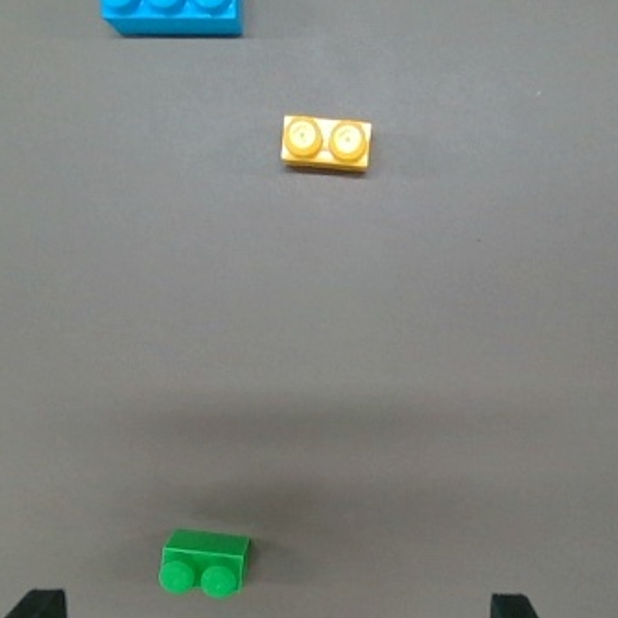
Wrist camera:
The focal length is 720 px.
The longest side of the yellow block is approximately 6.1 cm.
The straight-line distance between the yellow block seen at (327, 144) and the green two-stud brick seen at (200, 559) is 32.3 cm.
In reality, the green two-stud brick is 6.3 cm wide.
The physical width of the yellow block comes out to 3.3 cm.
